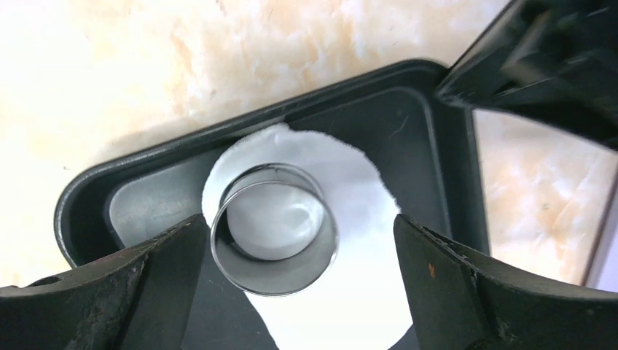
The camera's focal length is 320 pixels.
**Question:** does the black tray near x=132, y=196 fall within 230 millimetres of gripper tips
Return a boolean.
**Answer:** true

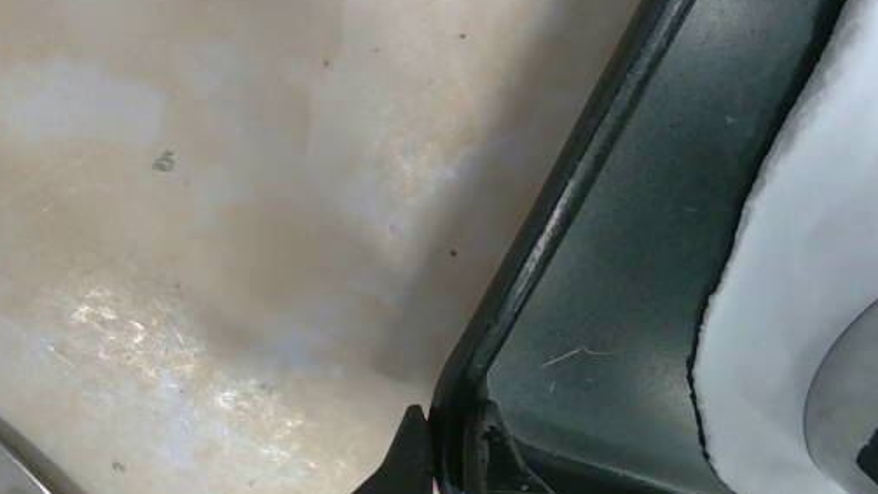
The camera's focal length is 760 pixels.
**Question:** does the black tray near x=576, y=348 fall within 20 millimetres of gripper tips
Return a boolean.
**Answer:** false

